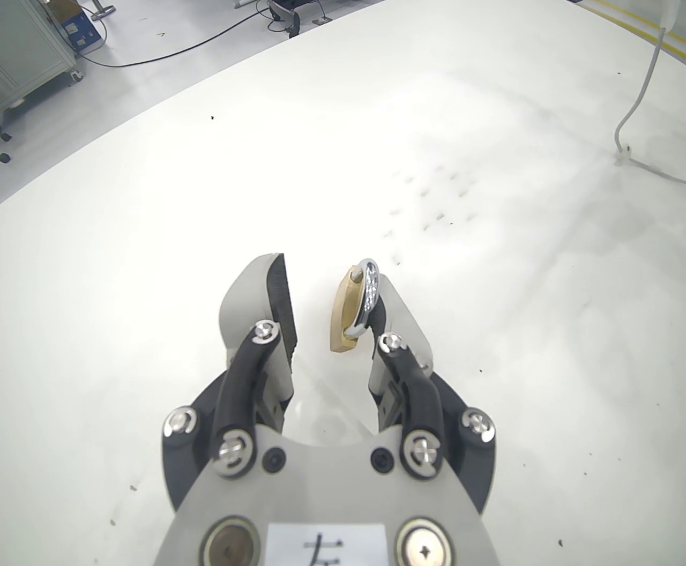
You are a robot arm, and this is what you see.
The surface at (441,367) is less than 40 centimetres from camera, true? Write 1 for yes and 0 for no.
1
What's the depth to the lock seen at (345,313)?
11 centimetres
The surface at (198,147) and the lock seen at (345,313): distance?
24 centimetres
